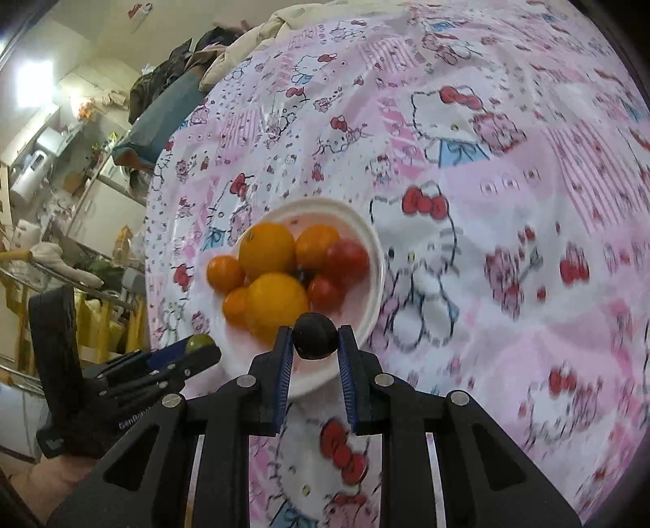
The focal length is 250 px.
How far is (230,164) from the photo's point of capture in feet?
1.32

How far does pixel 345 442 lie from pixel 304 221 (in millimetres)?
210

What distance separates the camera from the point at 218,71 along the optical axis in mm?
563

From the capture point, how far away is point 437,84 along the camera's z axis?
217 millimetres

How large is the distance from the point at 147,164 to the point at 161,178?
6.5cm

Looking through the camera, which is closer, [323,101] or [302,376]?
[302,376]

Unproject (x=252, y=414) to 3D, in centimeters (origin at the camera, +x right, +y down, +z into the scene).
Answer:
(-1.9, 4.4, 6.6)

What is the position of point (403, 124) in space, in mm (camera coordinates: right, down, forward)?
(99, -164, 235)

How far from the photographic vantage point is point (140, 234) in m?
1.66

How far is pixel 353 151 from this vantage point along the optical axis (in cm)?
25.7

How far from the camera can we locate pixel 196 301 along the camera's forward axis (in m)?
0.30

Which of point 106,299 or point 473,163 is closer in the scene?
point 473,163

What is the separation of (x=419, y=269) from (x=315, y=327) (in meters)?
0.10

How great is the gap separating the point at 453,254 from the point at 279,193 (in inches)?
8.26

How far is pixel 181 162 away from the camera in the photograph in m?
0.43

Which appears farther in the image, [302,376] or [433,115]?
[433,115]

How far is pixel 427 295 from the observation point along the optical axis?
16.4 cm

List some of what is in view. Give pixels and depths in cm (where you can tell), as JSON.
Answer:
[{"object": "small dark round fruit", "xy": [315, 335], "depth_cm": 11.8}, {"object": "white appliance", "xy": [31, 171]}]
